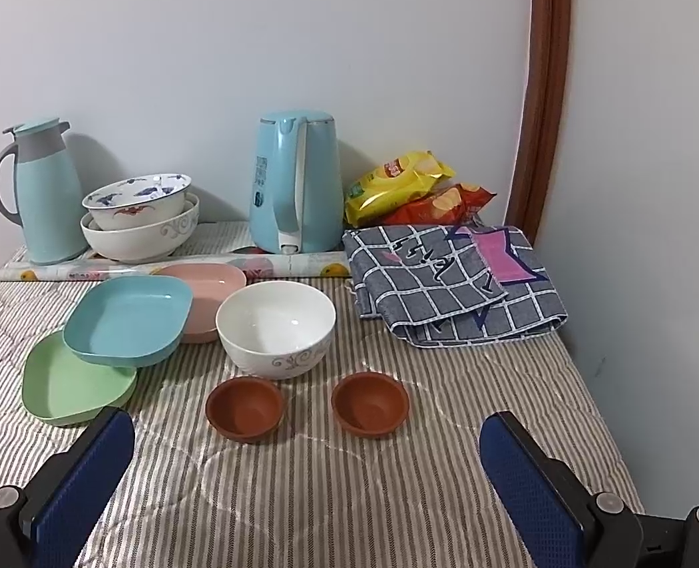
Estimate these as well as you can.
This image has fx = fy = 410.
[request] Which is nearer to the camera, would you say: the spot at [216, 36] or the spot at [110, 168]?
[reply] the spot at [216, 36]
[request] distance camera the spot at [632, 432]
Give it in cm.
[reply] 45.8 cm
[request] Relative to the spot at [404, 389], how far back does the spot at [362, 170] sit? Give it in cm.
[reply] 32.3 cm
[request] Could you estimate how far the spot at [510, 188] is from the camera? Give it in cm.
[reply] 75.2 cm
[request] What is the distance between the spot at [632, 432] and the spot at [404, 389], measured point to point? Give it in cm.
[reply] 38.3 cm
